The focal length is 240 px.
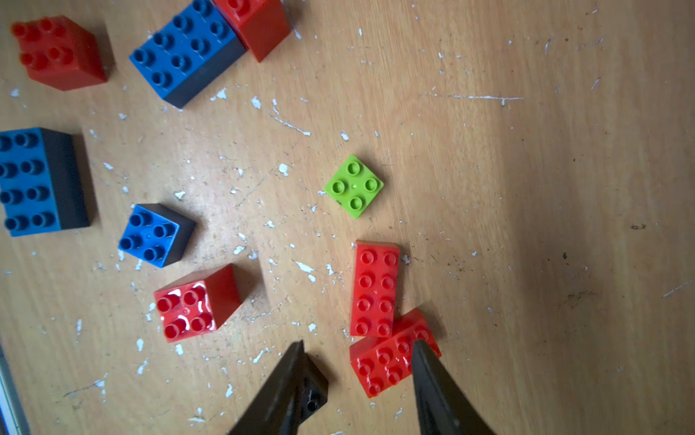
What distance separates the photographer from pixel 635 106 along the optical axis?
19.9 cm

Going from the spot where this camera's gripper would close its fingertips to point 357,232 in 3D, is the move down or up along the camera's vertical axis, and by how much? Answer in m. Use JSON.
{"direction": "up", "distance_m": 0.038}

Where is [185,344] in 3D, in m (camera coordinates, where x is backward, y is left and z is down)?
(-0.189, 0.129, 0.093)

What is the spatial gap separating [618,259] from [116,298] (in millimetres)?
405

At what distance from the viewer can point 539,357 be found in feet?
0.681

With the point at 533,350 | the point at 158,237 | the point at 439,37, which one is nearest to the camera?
the point at 158,237

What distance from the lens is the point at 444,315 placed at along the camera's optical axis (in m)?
0.200

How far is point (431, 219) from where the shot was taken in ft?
0.636

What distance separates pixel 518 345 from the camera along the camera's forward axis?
206 mm

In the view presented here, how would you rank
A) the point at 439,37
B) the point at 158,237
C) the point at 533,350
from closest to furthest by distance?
the point at 158,237, the point at 439,37, the point at 533,350

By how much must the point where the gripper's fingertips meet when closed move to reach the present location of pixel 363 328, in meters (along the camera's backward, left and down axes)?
(-0.083, -0.008, 0.027)

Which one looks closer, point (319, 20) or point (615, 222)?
point (319, 20)

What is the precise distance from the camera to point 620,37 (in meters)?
0.195

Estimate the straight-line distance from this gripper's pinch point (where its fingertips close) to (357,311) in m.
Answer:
0.083

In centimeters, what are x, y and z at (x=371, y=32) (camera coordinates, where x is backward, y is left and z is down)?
(-18.1, -1.5, -12.7)

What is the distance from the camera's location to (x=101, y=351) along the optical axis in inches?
7.30

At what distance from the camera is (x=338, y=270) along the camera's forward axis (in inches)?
7.58

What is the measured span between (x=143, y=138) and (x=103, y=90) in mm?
39

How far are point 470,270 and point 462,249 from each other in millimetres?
18

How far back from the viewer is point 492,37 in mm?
188

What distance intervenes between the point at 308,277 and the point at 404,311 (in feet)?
0.270

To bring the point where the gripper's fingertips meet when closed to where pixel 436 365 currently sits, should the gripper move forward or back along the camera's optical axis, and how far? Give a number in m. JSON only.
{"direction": "back", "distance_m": 0.018}

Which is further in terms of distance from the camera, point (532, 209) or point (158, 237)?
point (532, 209)

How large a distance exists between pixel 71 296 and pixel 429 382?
25.6 centimetres

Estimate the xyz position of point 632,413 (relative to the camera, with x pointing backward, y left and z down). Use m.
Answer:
(-0.217, -0.251, 0.165)

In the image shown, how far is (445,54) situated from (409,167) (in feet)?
0.277
